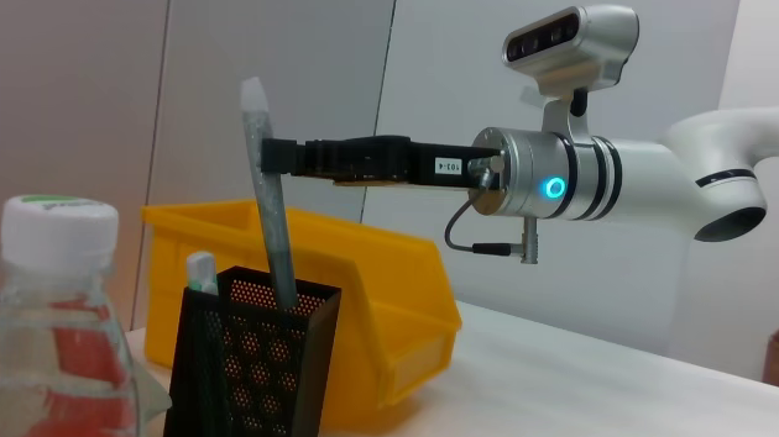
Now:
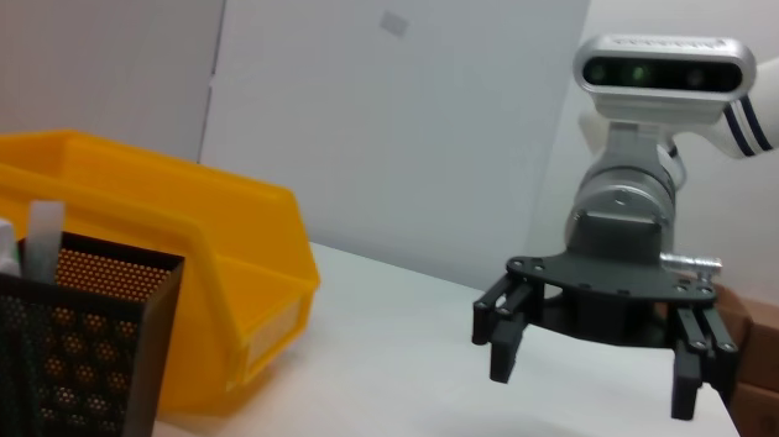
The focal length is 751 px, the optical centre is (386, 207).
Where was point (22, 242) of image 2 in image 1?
[219, 274]
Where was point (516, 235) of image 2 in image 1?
[666, 294]
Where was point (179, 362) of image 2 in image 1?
[338, 383]
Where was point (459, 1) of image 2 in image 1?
hidden
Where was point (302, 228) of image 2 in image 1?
[444, 275]
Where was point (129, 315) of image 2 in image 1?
[298, 324]
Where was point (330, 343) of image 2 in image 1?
[474, 385]
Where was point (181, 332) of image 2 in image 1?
[339, 356]
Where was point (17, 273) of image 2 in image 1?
[217, 293]
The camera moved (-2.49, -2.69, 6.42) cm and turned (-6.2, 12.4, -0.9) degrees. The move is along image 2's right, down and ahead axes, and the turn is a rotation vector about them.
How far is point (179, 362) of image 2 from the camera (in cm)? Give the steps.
Same point in image 1: (338, 383)
Lens distortion: small
With the camera's turn undone = (338, 383) rotated by (6.2, -12.4, 0.9) degrees = (170, 302)
Disparity in y = 302 - 362 = -60 px
Pixels from centre = 302 - 207 = 95 px
Depth = (focal length * move down - pixels from centre * move ahead) / disparity = (751 * (-2.69) - 95 * 6.42) / (-60) = (-2020.19 - 609.9) / (-60) = -2630.09 / (-60) = 43.8 cm
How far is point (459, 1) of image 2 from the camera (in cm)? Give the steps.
Same point in image 1: hidden, so can't triangulate
Depth: about 84.9 cm
